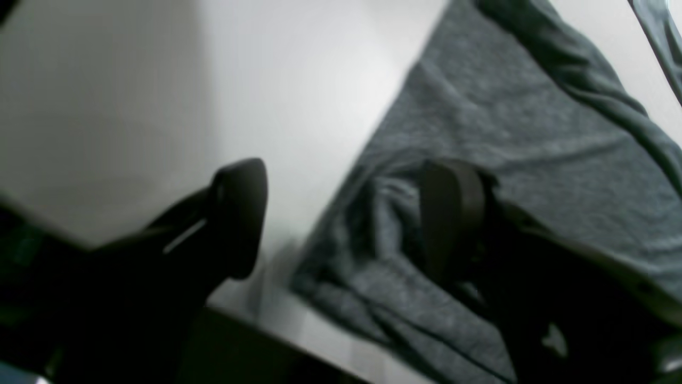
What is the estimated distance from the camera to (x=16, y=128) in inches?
5.13

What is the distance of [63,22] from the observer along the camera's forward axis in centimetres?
13.7

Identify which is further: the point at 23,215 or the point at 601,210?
the point at 601,210

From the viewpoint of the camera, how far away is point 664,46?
28.2 cm

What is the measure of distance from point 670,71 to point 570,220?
8.25 inches

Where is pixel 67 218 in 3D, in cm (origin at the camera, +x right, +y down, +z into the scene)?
(-13.3, 1.1, 13.6)

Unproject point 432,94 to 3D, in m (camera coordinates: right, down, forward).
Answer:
(0.059, -0.069, 0.199)

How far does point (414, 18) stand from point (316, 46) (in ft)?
0.242

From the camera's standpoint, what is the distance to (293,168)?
17.0cm

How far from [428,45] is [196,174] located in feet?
0.560

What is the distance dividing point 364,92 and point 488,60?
10.3cm

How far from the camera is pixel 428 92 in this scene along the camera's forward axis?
7.81 inches

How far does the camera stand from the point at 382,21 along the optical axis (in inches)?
7.44

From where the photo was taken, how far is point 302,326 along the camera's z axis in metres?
0.169

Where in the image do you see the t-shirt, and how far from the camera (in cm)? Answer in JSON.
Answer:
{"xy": [506, 133], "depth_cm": 21.4}

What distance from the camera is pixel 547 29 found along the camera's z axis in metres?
0.231

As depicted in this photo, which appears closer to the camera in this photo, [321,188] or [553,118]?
[321,188]
